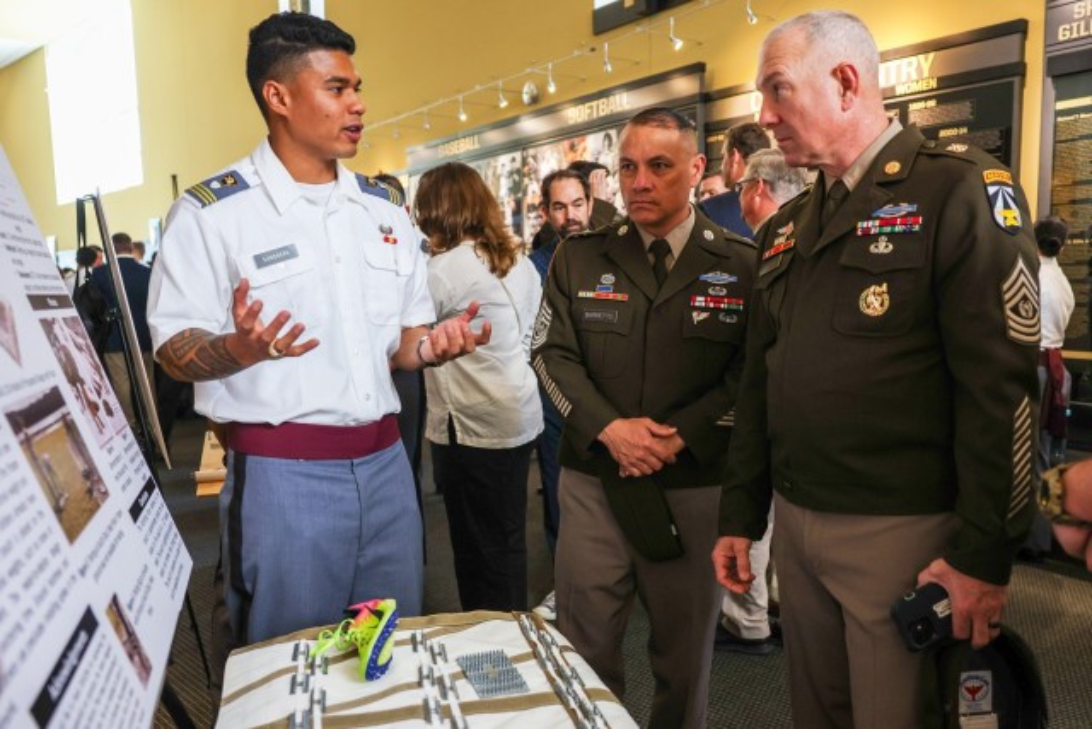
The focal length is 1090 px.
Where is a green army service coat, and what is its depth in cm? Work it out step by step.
Position in the image: (898, 354)
Edges: (874, 511), (918, 132)
Apparent size = √((918 - 874)² + (511 - 132)²) = 382 px
Actual size ≈ 62.9 cm
Depth = focal length × actual size / apparent size = 1090 × 62.9 / 382 = 179.5 cm
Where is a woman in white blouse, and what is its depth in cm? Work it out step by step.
Position in the image: (480, 384)
Edges: (466, 166), (497, 606)
Apparent size = √((497 - 466)² + (606 - 166)²) = 441 px
Actual size ≈ 129.1 cm
Depth = focal length × actual size / apparent size = 1090 × 129.1 / 441 = 319.1 cm
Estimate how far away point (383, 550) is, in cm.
211.8
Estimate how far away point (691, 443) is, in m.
2.262
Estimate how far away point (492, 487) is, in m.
3.210
